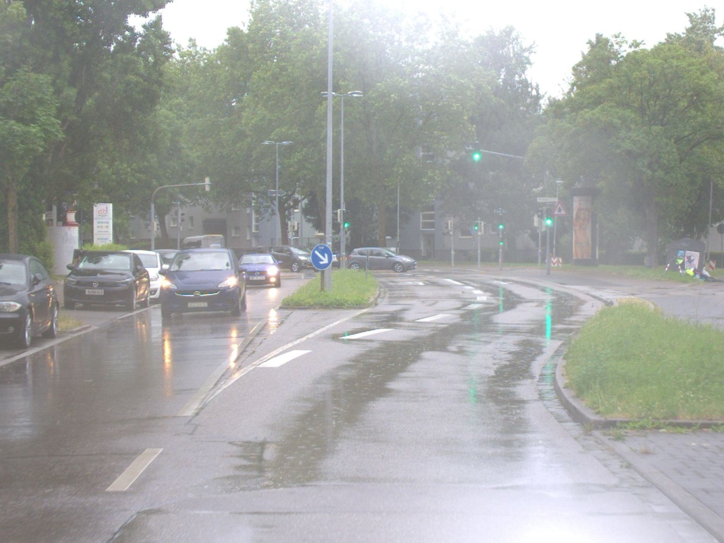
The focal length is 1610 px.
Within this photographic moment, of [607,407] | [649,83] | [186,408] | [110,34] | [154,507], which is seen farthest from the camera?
[649,83]

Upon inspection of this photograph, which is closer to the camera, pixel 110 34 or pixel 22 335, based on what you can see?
pixel 22 335

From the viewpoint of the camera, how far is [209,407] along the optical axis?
1471cm

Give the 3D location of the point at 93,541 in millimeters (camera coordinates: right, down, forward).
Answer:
(-1392, 1391, 8355)

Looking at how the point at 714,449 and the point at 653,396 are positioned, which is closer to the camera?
the point at 714,449

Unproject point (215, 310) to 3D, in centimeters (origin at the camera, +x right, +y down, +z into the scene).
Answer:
(-311, 82, 3418)

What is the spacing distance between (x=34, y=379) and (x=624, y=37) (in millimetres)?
53955

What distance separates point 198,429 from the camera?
13030 mm

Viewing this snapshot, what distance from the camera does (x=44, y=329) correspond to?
78.8 feet

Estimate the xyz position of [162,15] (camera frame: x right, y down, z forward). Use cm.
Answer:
(-751, -961, 6065)

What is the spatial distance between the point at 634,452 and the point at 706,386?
2537 mm

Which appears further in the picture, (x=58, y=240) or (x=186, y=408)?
(x=58, y=240)

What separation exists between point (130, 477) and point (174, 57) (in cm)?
4966

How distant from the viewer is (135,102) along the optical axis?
6134cm

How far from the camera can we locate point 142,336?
129 feet

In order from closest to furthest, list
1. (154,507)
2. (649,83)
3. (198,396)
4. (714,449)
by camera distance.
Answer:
1. (154,507)
2. (714,449)
3. (198,396)
4. (649,83)

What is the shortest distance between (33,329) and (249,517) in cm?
1552

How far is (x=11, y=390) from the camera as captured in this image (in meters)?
24.1

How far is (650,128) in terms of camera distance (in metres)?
70.4

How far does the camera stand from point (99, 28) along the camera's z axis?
57.4 m

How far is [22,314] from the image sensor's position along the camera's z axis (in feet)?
78.3

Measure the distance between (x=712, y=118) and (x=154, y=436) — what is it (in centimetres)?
6618

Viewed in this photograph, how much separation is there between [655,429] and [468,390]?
423cm
